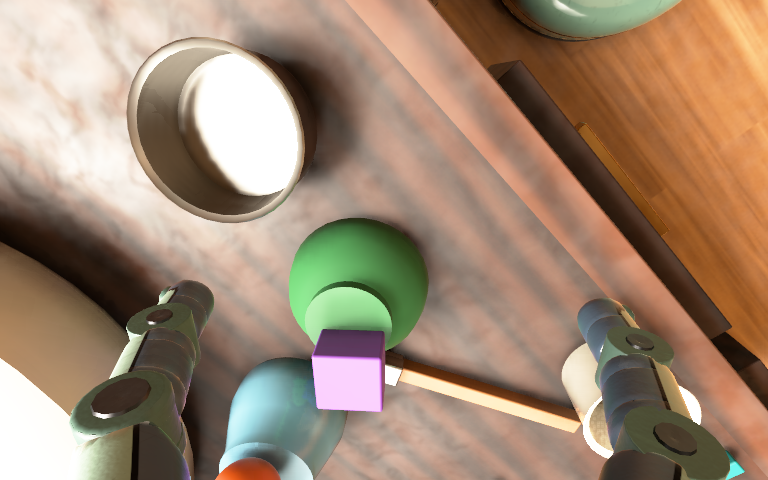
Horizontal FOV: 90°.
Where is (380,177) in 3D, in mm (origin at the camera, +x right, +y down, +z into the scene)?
(-3, -47, 288)

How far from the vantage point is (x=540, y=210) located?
289 mm

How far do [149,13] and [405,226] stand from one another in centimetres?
22.7

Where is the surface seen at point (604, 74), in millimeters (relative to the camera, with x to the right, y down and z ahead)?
(539, -405, 944)

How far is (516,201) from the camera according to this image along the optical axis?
0.29 metres

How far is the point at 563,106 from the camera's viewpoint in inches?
38.52

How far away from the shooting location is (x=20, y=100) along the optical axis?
28.5 centimetres

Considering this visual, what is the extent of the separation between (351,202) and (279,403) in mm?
175

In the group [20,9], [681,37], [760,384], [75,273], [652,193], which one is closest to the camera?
[20,9]

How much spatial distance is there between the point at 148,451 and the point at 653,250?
0.44 meters

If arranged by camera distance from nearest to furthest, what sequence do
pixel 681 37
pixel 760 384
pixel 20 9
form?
1. pixel 20 9
2. pixel 760 384
3. pixel 681 37

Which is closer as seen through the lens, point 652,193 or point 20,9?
point 20,9

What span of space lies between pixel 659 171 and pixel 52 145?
122.8 cm

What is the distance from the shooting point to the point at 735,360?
0.43 metres

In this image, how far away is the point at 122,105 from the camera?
281 millimetres

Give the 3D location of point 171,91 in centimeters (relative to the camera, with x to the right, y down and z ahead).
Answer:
(-14.2, -9.9, 25.8)

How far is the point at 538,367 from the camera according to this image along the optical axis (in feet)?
1.13

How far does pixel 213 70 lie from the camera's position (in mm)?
263

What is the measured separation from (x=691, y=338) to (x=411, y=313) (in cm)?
24.1

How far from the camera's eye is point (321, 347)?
0.25 meters

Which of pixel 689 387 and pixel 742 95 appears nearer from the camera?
pixel 689 387
